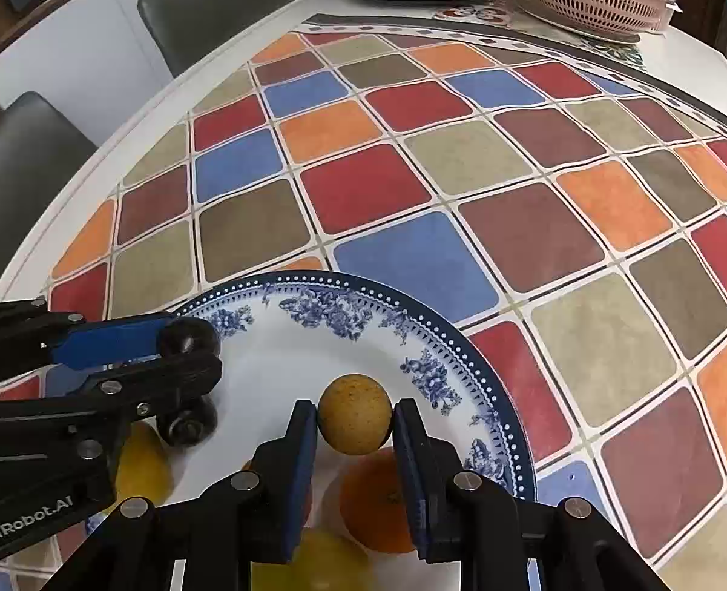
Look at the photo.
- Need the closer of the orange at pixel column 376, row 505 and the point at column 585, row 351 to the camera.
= orange at pixel column 376, row 505
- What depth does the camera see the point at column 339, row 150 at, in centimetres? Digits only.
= 25.0
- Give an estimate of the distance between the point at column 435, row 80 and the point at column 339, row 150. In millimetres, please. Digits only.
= 127
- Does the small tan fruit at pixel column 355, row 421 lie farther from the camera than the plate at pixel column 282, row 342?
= No.
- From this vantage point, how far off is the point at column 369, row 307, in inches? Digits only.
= 6.7
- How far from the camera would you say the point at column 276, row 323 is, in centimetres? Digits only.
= 17.6
